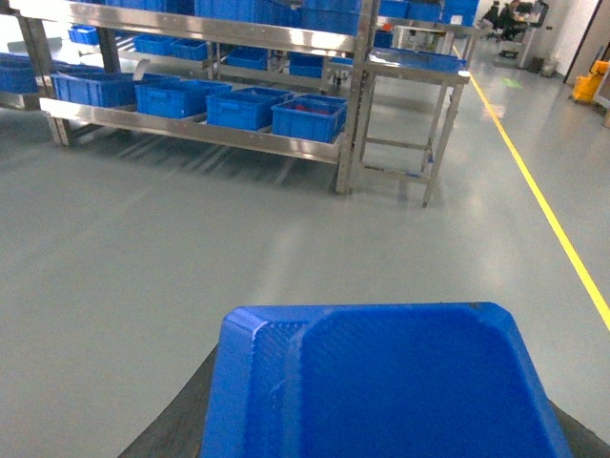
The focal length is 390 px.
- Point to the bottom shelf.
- (191, 129)
